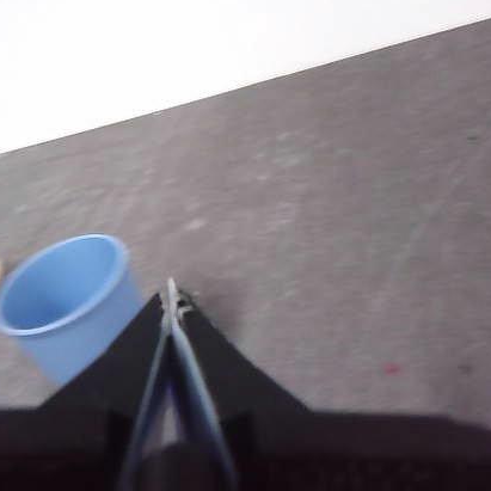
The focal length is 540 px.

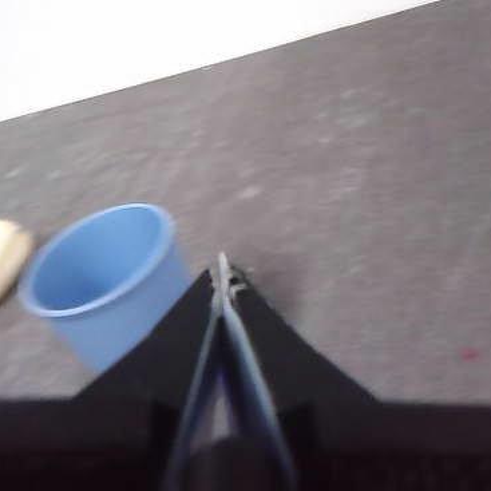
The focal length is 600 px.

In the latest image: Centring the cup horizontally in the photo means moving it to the right.
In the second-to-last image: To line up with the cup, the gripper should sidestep left.
